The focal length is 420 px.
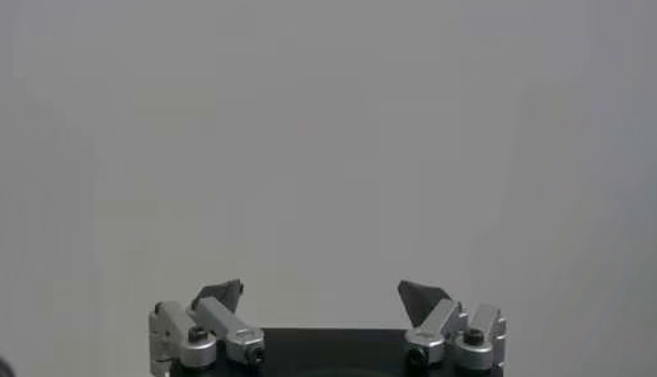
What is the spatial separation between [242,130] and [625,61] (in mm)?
419

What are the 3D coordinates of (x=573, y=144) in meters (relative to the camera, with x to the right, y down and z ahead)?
(0.258, -0.047, 0.453)

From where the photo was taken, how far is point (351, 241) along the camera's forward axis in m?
0.49

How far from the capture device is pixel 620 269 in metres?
0.45

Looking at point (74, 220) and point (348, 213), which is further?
point (74, 220)

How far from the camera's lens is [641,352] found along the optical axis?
17.68 inches

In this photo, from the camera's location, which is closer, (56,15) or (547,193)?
(547,193)

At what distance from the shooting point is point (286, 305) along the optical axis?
50.0 cm

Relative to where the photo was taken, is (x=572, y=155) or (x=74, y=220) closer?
(x=572, y=155)

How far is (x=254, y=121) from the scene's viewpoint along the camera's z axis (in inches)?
19.73

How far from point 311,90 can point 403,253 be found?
216mm

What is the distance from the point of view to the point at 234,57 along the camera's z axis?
1.647 ft

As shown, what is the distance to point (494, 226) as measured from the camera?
1.529 ft

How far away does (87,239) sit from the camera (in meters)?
0.54

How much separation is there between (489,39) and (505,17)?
0.093 feet

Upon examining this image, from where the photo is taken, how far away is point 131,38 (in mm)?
518

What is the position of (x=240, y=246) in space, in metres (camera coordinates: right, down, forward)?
(-0.109, 0.072, 0.507)

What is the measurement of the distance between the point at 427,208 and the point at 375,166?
0.07 metres

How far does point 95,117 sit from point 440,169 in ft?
1.43

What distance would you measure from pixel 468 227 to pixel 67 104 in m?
0.52

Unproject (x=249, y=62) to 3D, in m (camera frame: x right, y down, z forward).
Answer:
(-0.096, -0.152, 0.500)
